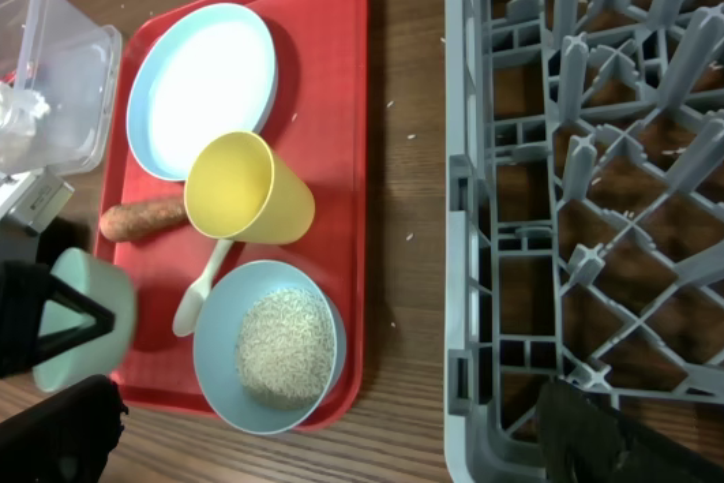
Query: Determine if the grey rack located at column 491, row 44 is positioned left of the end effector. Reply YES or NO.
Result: NO
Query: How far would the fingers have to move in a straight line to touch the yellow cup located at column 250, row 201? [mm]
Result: 271 millimeters
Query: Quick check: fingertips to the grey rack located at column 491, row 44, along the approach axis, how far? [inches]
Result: 10.6 inches
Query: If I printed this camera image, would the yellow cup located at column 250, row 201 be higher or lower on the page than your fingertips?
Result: higher
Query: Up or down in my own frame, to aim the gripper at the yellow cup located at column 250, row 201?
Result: down
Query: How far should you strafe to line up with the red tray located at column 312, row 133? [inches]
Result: left 0.5 inches
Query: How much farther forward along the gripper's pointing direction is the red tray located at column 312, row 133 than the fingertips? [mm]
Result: 312 millimeters
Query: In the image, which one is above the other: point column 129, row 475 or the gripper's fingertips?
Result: the gripper's fingertips
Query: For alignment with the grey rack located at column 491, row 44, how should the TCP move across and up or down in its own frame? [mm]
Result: right 116 millimeters; up 66 millimeters
